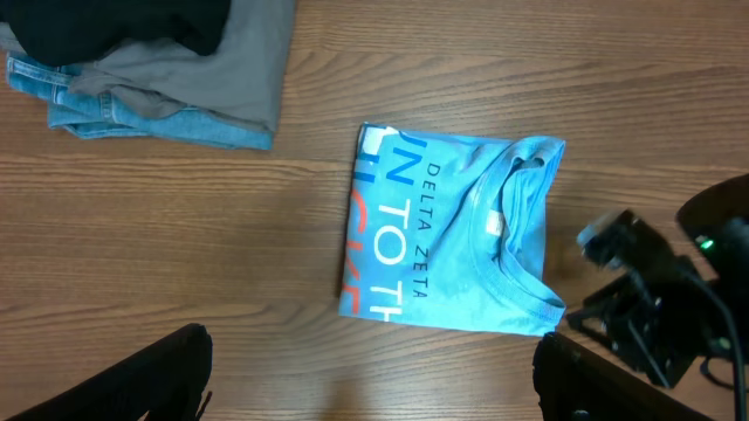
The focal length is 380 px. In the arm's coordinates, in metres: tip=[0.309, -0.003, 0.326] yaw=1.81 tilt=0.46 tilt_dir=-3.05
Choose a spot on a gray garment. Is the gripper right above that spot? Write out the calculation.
Gray garment: pixel (152, 74)
Spot straight below the gripper: (353, 244)
Gap right in the image ≈ -0.183 m
Gap up in the image ≈ 0.156 m
Image right, in the arm's axes = (cos(yaw), sin(yaw)) = (cos(1.81), sin(1.81)) = (-0.237, 0.972)
Image up, in the arm's axes = (-sin(yaw), cos(yaw)) = (-0.972, -0.237)
Move = gap right × image right + gap up × image up = -0.183 × (-0.237, 0.972) + 0.156 × (-0.972, -0.237) = (-0.108, -0.215) m
New position = tip + move = (0.309, -0.003) + (-0.108, -0.215) = (0.201, -0.218) m
Length of the move = √((-0.108)² + (-0.215)²) = 0.241 m
Lined up (within 0.02 m)? 0.241 ≥ 0.02, so no
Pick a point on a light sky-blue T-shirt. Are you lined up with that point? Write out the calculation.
Light sky-blue T-shirt: pixel (446, 237)
Spot straight below the gripper: (353, 244)
Gap right in the image ≈ 0.096 m
Gap up in the image ≈ 0.008 m
Image right, in the arm's axes = (cos(yaw), sin(yaw)) = (cos(1.81), sin(1.81)) = (-0.237, 0.972)
Image up, in the arm's axes = (-sin(yaw), cos(yaw)) = (-0.972, -0.237)
Move = gap right × image right + gap up × image up = 0.096 × (-0.237, 0.972) + 0.008 × (-0.972, -0.237) = (-0.031, 0.091) m
New position = tip + move = (0.309, -0.003) + (-0.031, 0.091) = (0.278, 0.088) m
Length of the move = √((-0.031)² + 0.091²) = 0.096 m
Lined up (within 0.02 m)? 0.096 ≥ 0.02, so no
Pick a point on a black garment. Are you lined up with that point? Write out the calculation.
Black garment: pixel (68, 30)
Spot straight below the gripper: (353, 244)
Gap right in the image ≈ -0.231 m
Gap up in the image ≈ 0.176 m
Image right, in the arm's axes = (cos(yaw), sin(yaw)) = (cos(1.81), sin(1.81)) = (-0.237, 0.972)
Image up, in the arm's axes = (-sin(yaw), cos(yaw)) = (-0.972, -0.237)
Move = gap right × image right + gap up × image up = -0.231 × (-0.237, 0.972) + 0.176 × (-0.972, -0.237) = (-0.116, -0.266) m
New position = tip + move = (0.309, -0.003) + (-0.116, -0.266) = (0.193, -0.269) m
Length of the move = √((-0.116)² + (-0.266)²) = 0.290 m
Lined up (within 0.02 m)? 0.290 ≥ 0.02, so no
